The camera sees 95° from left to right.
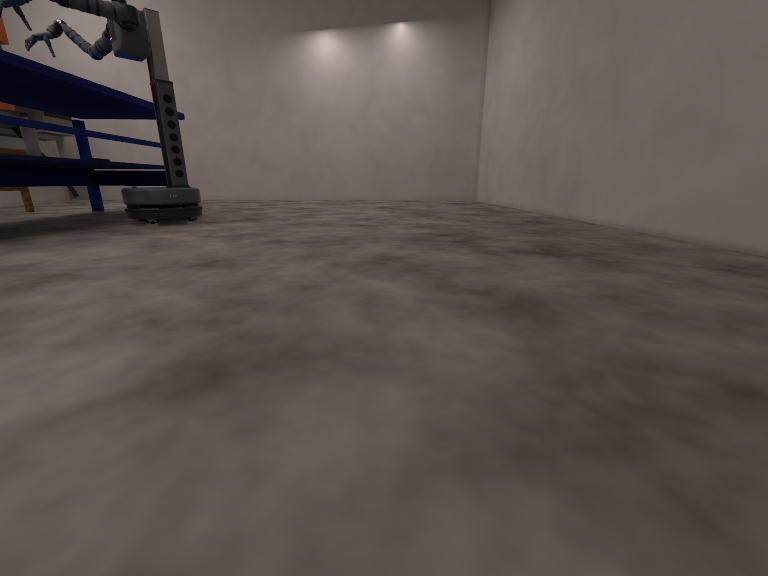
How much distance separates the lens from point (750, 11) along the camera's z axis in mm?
1390

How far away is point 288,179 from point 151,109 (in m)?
2.499

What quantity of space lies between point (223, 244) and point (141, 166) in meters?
1.676

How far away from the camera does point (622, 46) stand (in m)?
2.114

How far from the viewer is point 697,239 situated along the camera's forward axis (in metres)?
1.621

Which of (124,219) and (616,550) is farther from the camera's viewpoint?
(124,219)

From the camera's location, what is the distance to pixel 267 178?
5090 mm

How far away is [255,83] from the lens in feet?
15.542

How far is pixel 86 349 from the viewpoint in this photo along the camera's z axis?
0.580m

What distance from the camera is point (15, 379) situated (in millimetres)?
492

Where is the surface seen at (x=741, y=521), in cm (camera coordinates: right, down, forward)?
(29.4, 19.2, 29.0)

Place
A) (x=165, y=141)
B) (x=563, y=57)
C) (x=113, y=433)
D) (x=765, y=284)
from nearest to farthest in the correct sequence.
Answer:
1. (x=113, y=433)
2. (x=765, y=284)
3. (x=165, y=141)
4. (x=563, y=57)

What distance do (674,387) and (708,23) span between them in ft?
6.553

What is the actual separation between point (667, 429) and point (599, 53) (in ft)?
9.216

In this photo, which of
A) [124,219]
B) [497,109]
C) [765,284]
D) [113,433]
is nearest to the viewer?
[113,433]

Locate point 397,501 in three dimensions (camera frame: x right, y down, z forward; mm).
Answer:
(12, 186, 307)

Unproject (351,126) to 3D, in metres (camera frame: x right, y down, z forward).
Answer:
(-0.453, -2.250, 4.913)

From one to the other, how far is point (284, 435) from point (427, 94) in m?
5.289

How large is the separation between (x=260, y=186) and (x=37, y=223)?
121.41 inches

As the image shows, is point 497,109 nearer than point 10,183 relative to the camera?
No

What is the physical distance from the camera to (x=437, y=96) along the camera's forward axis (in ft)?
15.830

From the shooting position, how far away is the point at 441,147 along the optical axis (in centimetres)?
501.5

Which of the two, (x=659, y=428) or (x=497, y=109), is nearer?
(x=659, y=428)
